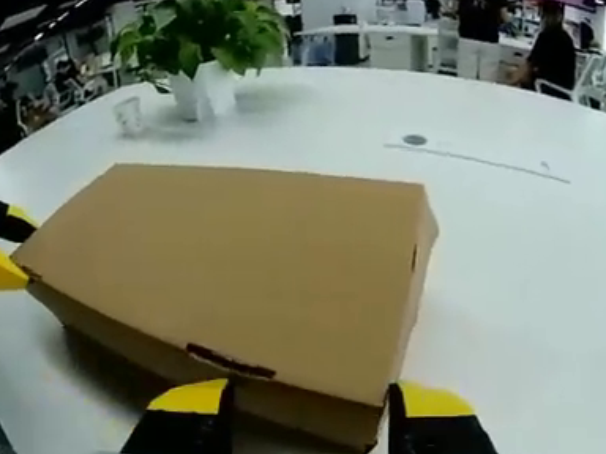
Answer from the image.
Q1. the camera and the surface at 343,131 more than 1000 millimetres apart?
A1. No

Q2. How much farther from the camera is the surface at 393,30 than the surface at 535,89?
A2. It's 754 millimetres deeper.

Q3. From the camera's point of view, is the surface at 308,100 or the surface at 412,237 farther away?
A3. I'd go with the surface at 308,100.

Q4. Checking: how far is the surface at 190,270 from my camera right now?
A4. I'd estimate 161 millimetres.

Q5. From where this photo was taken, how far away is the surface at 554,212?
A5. About 312 millimetres.

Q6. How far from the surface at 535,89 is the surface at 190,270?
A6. Roughly 2651 millimetres in a straight line.

